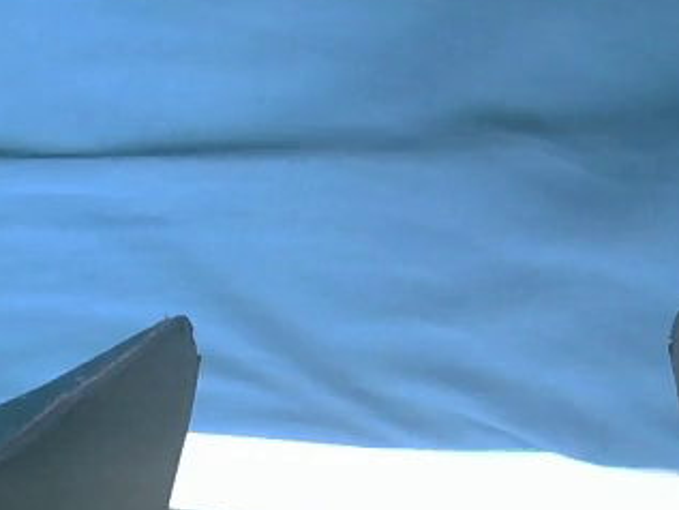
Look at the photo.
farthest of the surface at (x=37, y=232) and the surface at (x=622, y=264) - the surface at (x=37, y=232)
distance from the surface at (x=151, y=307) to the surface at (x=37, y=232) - 5 centimeters
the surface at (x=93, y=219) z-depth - 30 centimeters
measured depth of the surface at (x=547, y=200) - 24 centimeters
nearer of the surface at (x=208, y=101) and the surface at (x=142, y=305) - the surface at (x=208, y=101)
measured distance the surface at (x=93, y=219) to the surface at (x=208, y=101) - 7 centimeters
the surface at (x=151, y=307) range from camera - 31 centimeters
